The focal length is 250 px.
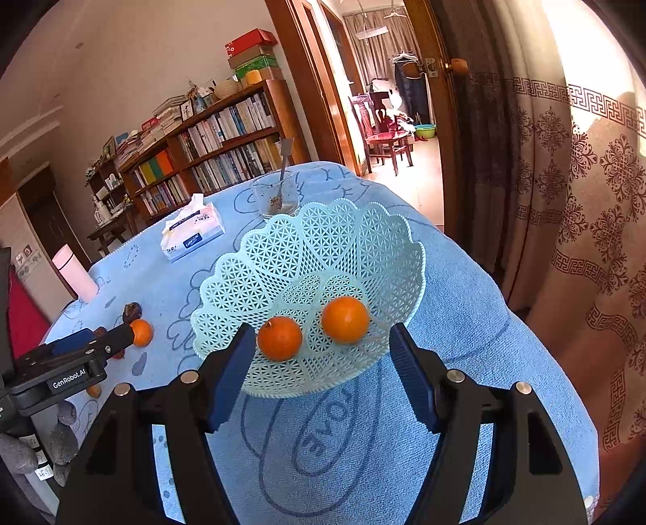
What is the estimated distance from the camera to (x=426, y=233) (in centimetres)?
24.7

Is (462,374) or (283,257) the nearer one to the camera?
(462,374)

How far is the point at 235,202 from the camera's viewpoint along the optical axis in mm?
526

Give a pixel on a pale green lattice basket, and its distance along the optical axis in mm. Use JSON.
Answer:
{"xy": [323, 242], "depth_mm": 286}

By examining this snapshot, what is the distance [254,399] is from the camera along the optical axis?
18.5cm

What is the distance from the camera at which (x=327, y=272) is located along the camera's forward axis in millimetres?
274

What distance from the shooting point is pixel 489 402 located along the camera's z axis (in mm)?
60

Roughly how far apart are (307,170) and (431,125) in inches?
163.22

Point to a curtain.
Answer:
(565,201)

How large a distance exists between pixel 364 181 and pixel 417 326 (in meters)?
0.302

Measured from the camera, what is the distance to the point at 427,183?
217.4cm

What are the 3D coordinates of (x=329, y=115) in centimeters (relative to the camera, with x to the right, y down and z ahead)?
(5.1, -83.3, 121.3)

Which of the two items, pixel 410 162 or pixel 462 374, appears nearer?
pixel 462 374

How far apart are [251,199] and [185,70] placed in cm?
134.8

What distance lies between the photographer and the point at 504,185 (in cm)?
74.1

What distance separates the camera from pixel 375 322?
20.1cm

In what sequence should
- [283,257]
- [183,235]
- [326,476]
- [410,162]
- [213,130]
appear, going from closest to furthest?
1. [326,476]
2. [283,257]
3. [183,235]
4. [213,130]
5. [410,162]

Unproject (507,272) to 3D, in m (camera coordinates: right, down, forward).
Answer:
(0.726, 0.032, 0.763)

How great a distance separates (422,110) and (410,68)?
13.347 feet
